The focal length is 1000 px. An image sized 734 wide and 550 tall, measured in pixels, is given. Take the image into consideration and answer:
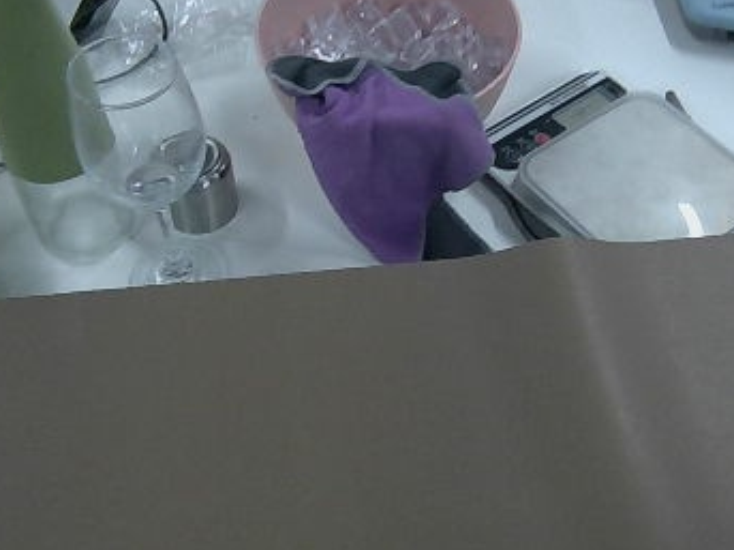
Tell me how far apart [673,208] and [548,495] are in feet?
0.937

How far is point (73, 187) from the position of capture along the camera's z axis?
670 millimetres

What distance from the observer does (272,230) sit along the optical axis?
74.7cm

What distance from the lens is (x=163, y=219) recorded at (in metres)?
0.730

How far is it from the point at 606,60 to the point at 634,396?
0.408 metres

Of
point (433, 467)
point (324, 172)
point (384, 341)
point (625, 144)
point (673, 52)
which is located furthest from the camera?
point (673, 52)

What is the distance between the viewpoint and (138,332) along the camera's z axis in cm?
56.9

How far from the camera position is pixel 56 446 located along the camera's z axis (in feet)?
1.734

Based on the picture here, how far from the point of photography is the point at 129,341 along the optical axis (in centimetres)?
56.6

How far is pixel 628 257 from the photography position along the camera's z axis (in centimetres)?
58.8

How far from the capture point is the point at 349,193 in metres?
0.699

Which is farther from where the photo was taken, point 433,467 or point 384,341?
point 384,341

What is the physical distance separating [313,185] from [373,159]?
3.96 inches

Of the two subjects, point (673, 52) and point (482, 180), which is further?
point (673, 52)

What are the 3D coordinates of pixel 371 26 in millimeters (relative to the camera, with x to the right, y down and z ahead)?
(4, -195, 783)

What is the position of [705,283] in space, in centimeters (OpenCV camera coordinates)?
(19.9, 0.5, 57.8)

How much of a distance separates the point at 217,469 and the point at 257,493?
0.025m

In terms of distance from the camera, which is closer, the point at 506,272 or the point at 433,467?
the point at 433,467

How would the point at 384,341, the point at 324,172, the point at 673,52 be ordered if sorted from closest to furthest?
the point at 384,341, the point at 324,172, the point at 673,52

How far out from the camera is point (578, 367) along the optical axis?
1.792ft

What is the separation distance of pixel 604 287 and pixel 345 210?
0.210 metres

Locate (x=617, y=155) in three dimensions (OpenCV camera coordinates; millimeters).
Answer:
(186, -89, 732)
